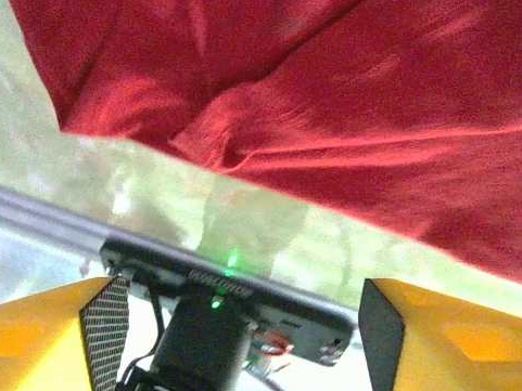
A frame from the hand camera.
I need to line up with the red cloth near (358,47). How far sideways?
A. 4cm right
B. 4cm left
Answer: A.
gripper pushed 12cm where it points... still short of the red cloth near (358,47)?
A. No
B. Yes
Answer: A.
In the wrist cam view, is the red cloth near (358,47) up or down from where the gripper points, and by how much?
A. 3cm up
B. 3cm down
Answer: A.
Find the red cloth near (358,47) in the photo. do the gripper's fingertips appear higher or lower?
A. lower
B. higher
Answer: A.
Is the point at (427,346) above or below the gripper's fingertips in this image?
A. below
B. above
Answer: A.
